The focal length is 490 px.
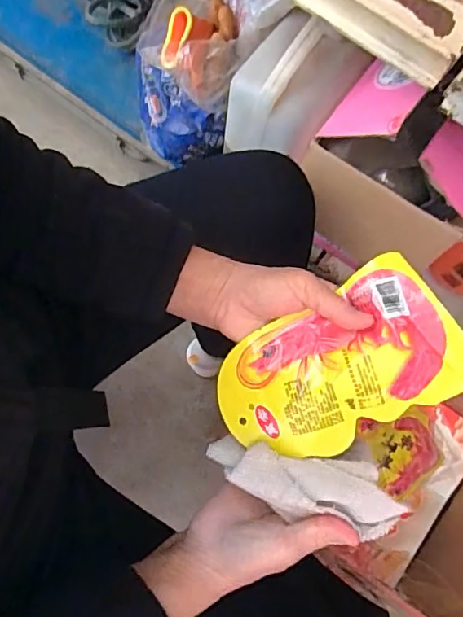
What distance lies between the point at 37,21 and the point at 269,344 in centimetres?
82.1

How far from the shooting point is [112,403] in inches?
35.06

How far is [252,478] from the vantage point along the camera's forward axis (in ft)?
1.135

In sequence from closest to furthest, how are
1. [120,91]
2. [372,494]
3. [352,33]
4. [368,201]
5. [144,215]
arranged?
[372,494] < [144,215] < [352,33] < [368,201] < [120,91]

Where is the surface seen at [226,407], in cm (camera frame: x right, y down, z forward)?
(-0.5, 7.7, 37.5)

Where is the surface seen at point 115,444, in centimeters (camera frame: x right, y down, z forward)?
(-21.5, 24.9, 87.4)

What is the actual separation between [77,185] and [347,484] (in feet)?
0.954

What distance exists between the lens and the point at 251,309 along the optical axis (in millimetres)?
366

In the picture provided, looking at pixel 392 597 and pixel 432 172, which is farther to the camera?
pixel 392 597

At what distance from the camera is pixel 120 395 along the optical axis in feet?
2.921

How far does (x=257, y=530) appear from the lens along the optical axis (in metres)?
0.350

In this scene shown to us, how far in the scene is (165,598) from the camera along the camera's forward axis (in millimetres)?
332

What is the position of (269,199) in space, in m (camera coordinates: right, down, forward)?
(0.038, -0.113, 0.514)

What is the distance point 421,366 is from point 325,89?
0.393m

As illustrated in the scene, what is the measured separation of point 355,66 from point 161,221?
0.379 metres

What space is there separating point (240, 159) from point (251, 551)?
38.0 cm

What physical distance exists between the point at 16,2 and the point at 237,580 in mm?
1007

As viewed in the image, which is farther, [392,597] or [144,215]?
[392,597]

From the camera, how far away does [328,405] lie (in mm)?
349

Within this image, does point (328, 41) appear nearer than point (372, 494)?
No

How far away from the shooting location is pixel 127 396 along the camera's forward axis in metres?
0.890

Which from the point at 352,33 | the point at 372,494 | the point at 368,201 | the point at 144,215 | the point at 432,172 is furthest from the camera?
the point at 368,201

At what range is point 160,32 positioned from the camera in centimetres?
76.4
